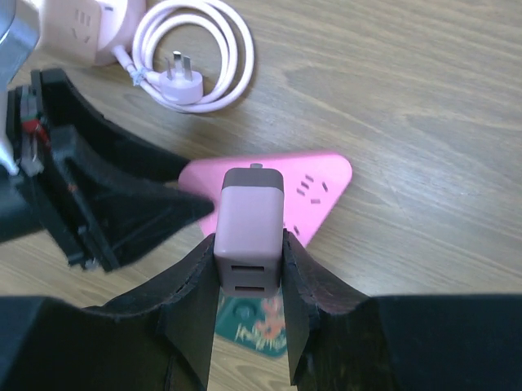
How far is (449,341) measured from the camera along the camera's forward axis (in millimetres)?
31

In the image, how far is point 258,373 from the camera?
322mm

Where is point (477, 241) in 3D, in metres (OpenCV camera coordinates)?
(0.178, 0.036, 0.264)

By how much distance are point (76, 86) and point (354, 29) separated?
27.2 cm

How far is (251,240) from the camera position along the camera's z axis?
4.67 inches

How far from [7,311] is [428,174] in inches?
11.27

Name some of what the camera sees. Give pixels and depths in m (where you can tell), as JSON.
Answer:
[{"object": "strip", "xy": [322, 183], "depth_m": 0.257}, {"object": "cord", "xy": [231, 57]}, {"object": "cube", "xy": [251, 224], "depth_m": 0.122}]

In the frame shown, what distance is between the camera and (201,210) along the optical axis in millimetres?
246

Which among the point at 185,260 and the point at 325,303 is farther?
the point at 185,260

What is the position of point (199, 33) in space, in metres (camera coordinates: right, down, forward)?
(-0.057, -0.149, 0.291)

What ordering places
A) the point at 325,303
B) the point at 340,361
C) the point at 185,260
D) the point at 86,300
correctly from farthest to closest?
the point at 86,300, the point at 185,260, the point at 325,303, the point at 340,361

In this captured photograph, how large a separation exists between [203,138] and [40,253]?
234 mm

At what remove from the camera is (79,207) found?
17.8 centimetres

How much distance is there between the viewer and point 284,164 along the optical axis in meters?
0.259

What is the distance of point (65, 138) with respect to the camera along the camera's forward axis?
15.6cm

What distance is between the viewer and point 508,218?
257 millimetres

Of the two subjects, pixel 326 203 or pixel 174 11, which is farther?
pixel 174 11

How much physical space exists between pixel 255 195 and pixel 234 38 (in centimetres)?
20.3
